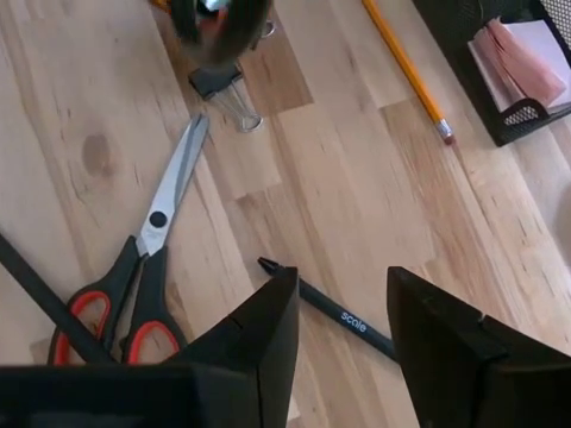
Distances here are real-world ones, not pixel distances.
<question>Let me check the distance from the point at <85, 252> to the point at <369, 17>. Reply in plain English.</question>
<answer>Straight-line distance, the point at <85, 252> to the point at <369, 17>: 27 centimetres.</answer>
<question>So how much further back is the point at <226, 226> than the point at <214, 340>, then? Use a full sentence.</question>
<answer>Compared with the point at <214, 340>, the point at <226, 226> is farther from the lens by 19 centimetres.</answer>
<question>i need the depth for the point at <369, 17>
Use a full sentence.</question>
<answer>From the viewpoint of this photo, the point at <369, 17> is 30 centimetres away.</answer>
<question>Please compare the point at <22, 319> and the point at <469, 240> and say which is nearer to the camera. Use a full sentence.</question>
<answer>When the point at <22, 319> and the point at <469, 240> are compared by distance to the camera, the closer is the point at <22, 319>.</answer>
<question>Depth estimate for the point at <450, 175>, please. Use a full sentence.</question>
<answer>From the lens, the point at <450, 175> is about 28 centimetres away.</answer>
<question>please estimate depth for the point at <85, 252>
Use a full sentence.</question>
<answer>In this image, the depth of the point at <85, 252> is roughly 25 centimetres.</answer>
